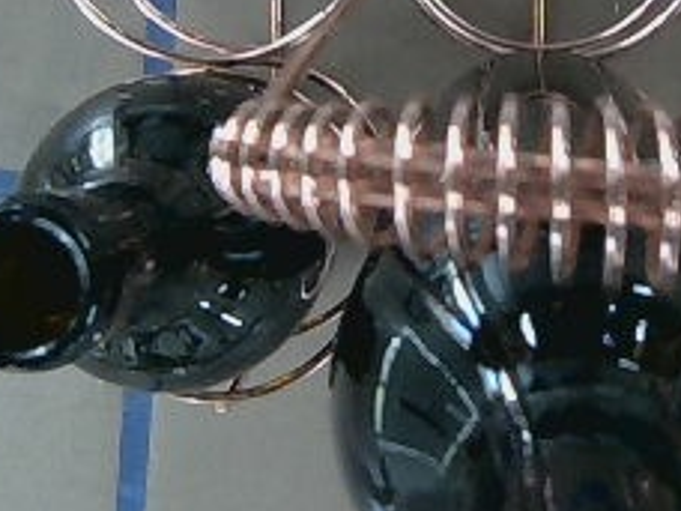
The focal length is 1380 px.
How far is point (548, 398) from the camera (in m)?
0.18
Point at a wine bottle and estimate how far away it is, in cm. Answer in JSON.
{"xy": [112, 270], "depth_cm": 22.0}
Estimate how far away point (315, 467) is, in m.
0.48
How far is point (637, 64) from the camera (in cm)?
46.5
